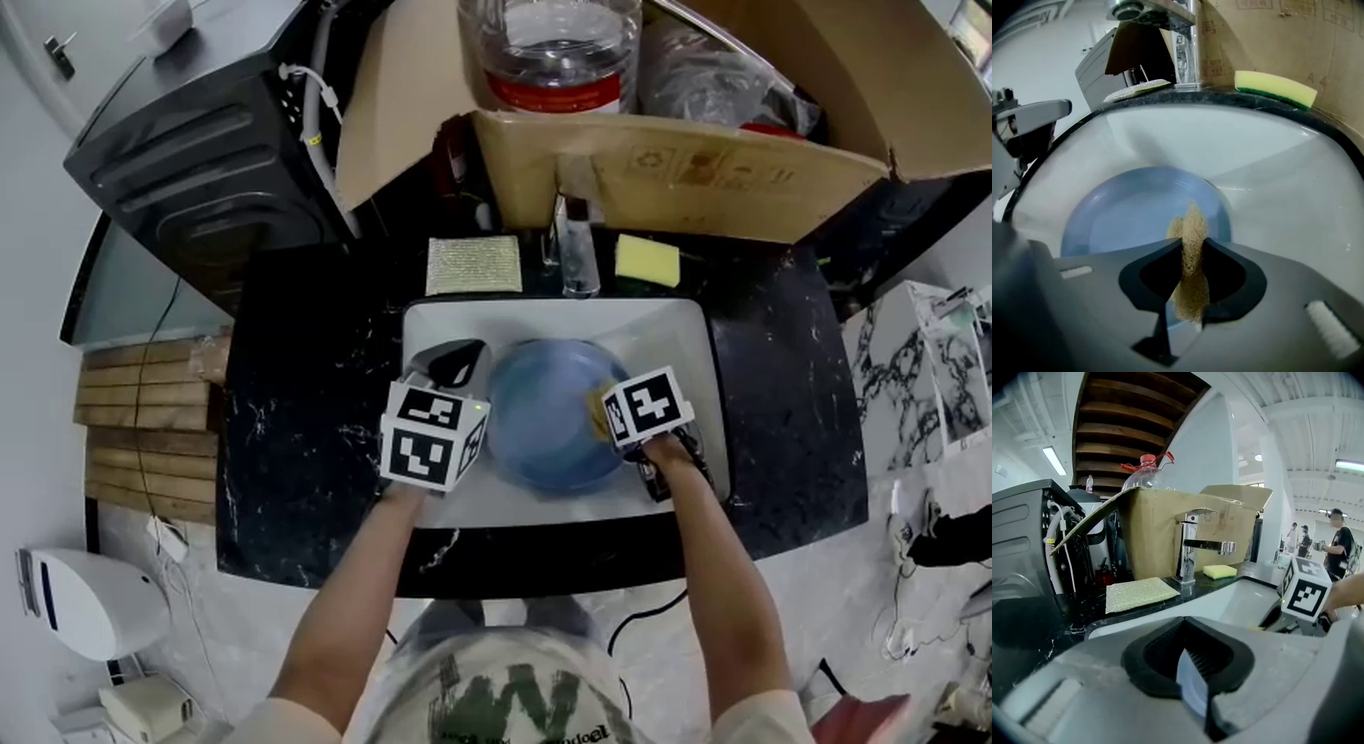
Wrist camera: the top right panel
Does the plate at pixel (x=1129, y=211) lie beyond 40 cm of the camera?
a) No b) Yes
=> a) No
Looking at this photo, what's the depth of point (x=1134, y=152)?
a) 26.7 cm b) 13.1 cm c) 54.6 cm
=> a) 26.7 cm
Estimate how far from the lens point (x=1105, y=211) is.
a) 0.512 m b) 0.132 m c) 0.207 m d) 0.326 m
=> c) 0.207 m
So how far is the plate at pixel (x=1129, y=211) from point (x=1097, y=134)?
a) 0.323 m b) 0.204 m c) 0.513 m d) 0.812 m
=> b) 0.204 m
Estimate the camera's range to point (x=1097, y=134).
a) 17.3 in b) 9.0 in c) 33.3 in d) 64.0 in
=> b) 9.0 in
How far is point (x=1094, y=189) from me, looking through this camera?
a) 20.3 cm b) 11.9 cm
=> a) 20.3 cm
